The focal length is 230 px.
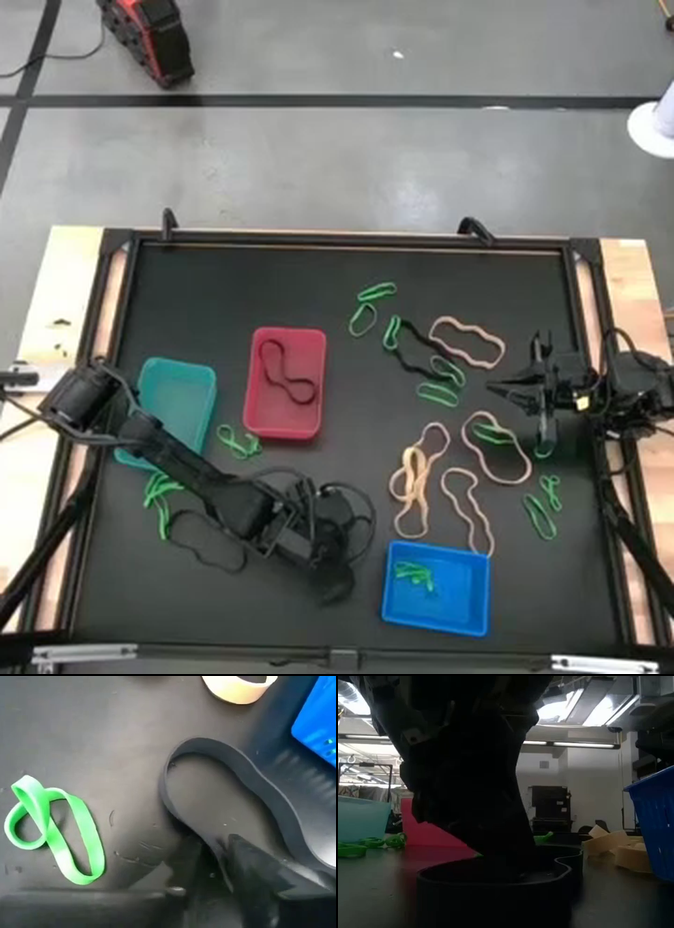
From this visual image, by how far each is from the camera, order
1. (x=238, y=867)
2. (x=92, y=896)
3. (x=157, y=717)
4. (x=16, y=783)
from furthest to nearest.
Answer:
(x=157, y=717) > (x=16, y=783) > (x=238, y=867) > (x=92, y=896)

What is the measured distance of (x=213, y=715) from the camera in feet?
0.400

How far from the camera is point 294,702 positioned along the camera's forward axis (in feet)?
0.435

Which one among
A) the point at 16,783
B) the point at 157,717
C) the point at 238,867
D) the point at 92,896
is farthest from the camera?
the point at 157,717

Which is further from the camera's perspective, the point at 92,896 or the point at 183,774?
the point at 183,774

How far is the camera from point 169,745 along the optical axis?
11.5cm

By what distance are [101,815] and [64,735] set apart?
0.135ft

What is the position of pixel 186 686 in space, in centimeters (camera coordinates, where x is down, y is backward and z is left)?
(-6.3, -12.3, -1.0)

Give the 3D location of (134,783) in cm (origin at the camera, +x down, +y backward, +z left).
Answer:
(-0.8, -10.8, 1.6)

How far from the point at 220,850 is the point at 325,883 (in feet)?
0.201

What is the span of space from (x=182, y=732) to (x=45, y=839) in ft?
0.261

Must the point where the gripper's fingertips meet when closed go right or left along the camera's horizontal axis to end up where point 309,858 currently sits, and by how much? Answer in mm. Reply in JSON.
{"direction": "right", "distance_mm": 49}

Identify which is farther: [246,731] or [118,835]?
[246,731]

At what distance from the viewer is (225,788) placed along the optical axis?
4.39 inches

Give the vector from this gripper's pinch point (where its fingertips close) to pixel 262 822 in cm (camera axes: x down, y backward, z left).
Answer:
(-1.0, -0.3, -2.9)

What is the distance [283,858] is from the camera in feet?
0.355

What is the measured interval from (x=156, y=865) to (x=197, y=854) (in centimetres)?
2.8

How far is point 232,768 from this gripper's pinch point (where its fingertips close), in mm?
40

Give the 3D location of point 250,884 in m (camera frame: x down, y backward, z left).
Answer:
(0.023, -0.062, -0.023)

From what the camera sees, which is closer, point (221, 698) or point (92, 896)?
point (92, 896)

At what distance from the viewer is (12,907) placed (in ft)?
0.122

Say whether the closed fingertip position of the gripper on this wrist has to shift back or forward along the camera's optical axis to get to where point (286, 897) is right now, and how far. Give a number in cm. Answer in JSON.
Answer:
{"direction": "back", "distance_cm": 6.4}

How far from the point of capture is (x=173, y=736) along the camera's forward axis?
0.116 meters

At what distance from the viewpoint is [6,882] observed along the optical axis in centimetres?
9.4

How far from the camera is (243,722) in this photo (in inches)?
4.89

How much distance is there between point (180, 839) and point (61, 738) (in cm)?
7.2

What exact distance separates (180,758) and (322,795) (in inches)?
3.23
